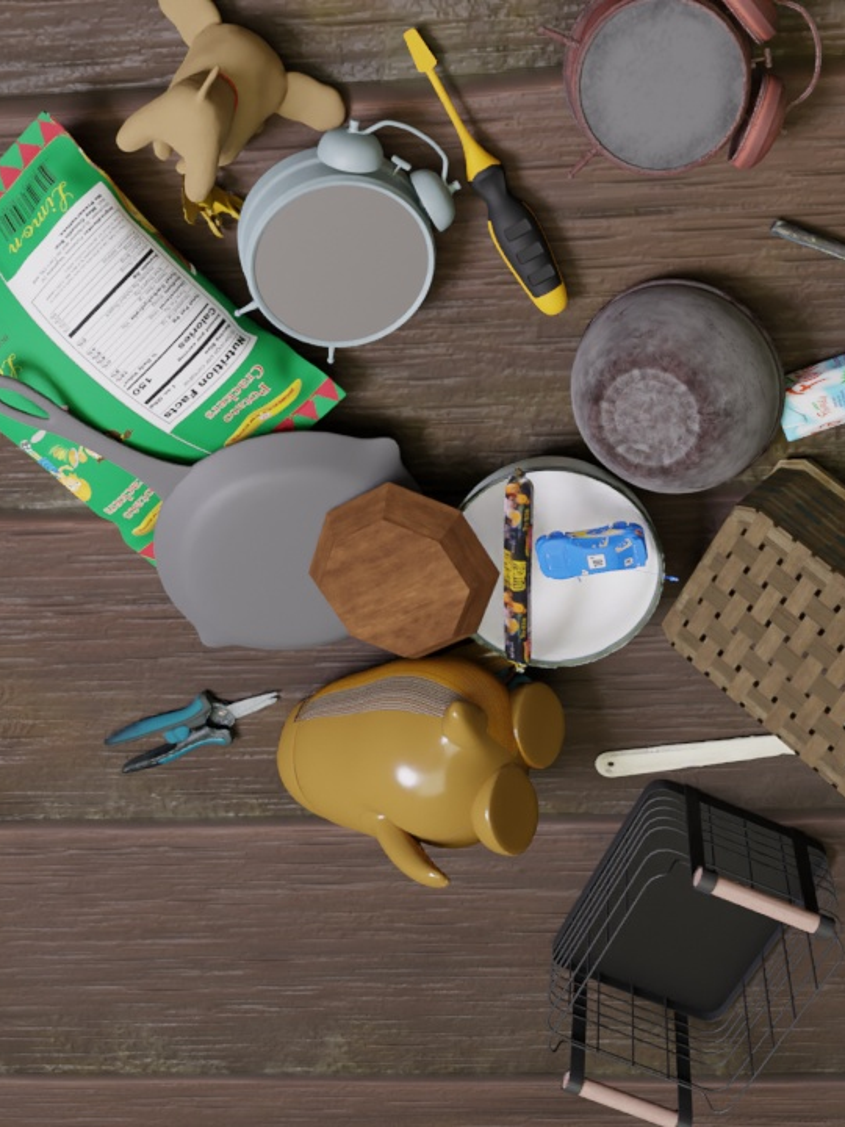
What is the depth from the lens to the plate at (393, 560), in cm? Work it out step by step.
Edges: (319, 532), (488, 605)
Actual size parallel to the image plane ≈ 12.4 cm
Size in pixels = √((488 − 319)² + (605 − 532)²) = 184 px
Focal length ≈ 1440 px
Depth = focal length × actual size / size in pixels = 1440 × 12.4 / 184 = 97.0 cm
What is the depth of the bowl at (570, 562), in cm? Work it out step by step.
Edges: (562, 456), (562, 668)
Actual size parallel to the image plane ≈ 14.8 cm
Size in pixels = 668 − 456 = 212 px
Depth = focal length × actual size / size in pixels = 1440 × 14.8 / 212 = 100.5 cm
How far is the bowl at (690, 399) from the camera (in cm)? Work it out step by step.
Edges: (676, 278), (676, 494)
Actual size parallel to the image plane ≈ 14.0 cm
Size in pixels = 494 − 278 = 216 px
Depth = focal length × actual size / size in pixels = 1440 × 14.0 / 216 = 93.3 cm
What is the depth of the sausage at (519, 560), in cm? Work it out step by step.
Edges: (518, 471), (516, 668)
Actual size parallel to the image plane ≈ 13.2 cm
Size in pixels = √((518 − 516)² + (668 − 471)²) = 197 px
Depth = focal length × actual size / size in pixels = 1440 × 13.2 / 197 = 96.5 cm
